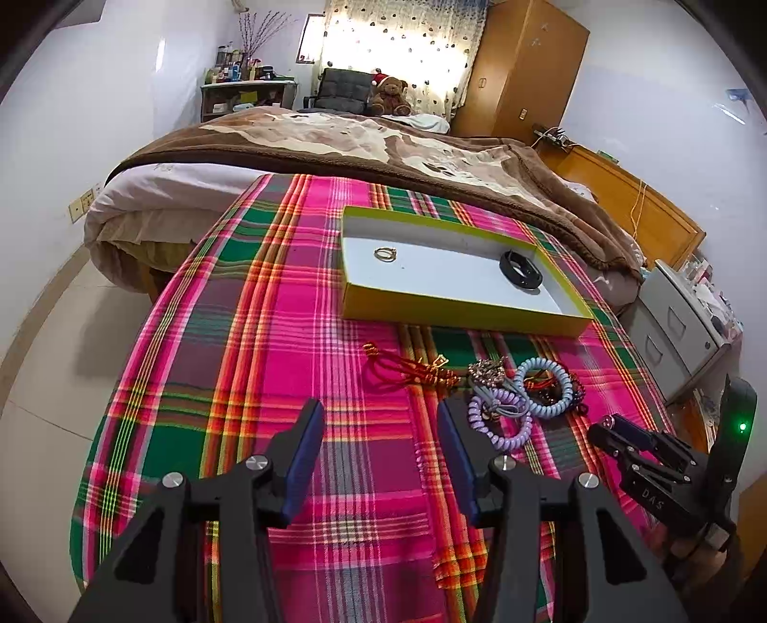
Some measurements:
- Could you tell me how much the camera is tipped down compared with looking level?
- Approx. 41 degrees
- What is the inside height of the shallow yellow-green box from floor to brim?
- Approx. 0.031 m
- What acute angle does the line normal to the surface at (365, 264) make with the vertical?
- Approx. 1 degree
